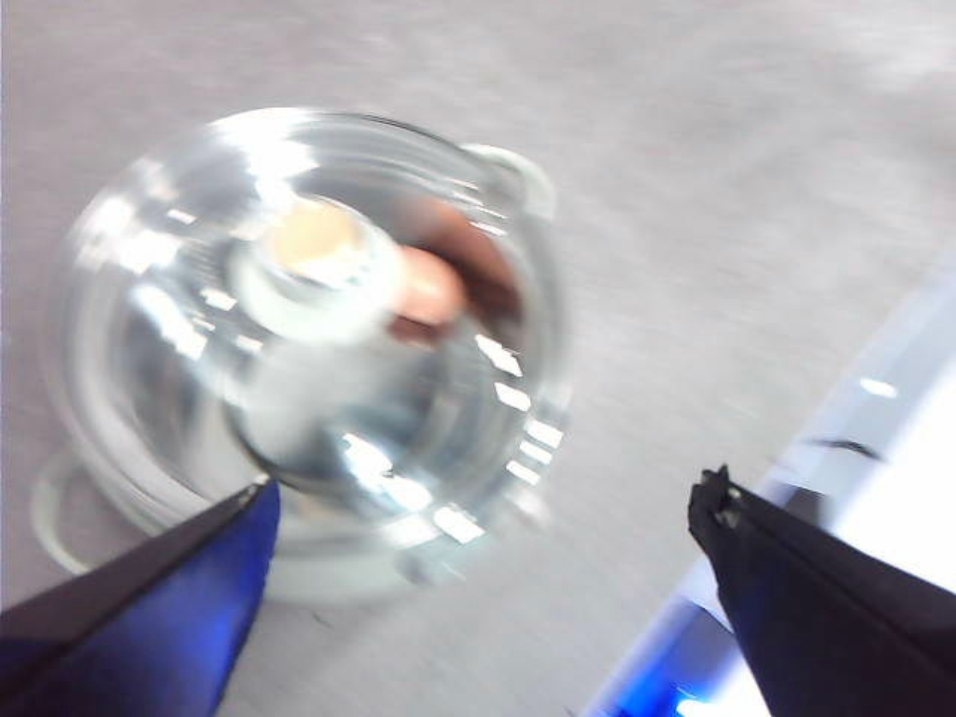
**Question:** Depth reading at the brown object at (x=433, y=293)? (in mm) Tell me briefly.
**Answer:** The range from the camera to the brown object at (x=433, y=293) is 421 millimetres.

